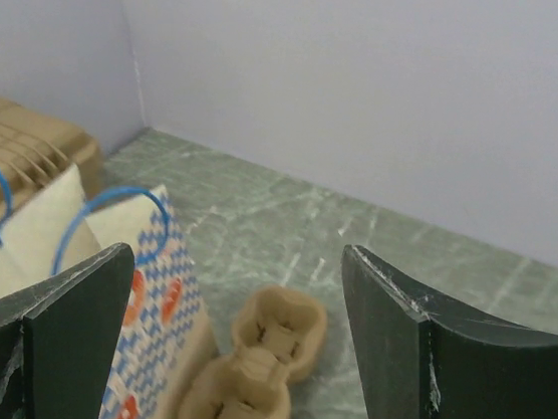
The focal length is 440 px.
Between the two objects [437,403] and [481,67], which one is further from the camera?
[481,67]

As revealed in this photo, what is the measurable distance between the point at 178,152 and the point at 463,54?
0.564m

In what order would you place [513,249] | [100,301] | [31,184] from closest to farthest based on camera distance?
[100,301] → [31,184] → [513,249]

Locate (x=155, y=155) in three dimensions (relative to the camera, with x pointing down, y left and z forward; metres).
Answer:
(-0.114, 0.261, 0.896)

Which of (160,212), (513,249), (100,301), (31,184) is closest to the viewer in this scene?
(100,301)

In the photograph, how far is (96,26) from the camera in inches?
31.26

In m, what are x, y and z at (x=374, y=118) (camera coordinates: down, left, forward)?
(-0.146, -0.151, 0.699)

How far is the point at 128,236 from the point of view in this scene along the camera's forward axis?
35.5cm

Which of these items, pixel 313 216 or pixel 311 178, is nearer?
pixel 313 216

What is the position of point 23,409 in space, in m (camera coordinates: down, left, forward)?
(0.037, 0.048, 0.078)

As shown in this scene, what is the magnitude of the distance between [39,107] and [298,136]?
469mm

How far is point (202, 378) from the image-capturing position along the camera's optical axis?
0.469 m

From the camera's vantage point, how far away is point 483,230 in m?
0.719

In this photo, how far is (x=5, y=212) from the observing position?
0.494m

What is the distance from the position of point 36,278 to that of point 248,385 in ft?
0.812

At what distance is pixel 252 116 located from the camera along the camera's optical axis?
0.820 metres

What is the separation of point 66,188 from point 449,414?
397 mm

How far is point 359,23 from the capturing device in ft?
2.046

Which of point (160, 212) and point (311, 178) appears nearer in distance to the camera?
point (160, 212)

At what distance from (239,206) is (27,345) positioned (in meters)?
0.706

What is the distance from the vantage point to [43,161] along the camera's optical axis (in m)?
0.538

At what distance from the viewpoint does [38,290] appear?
96mm

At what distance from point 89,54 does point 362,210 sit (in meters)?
0.588
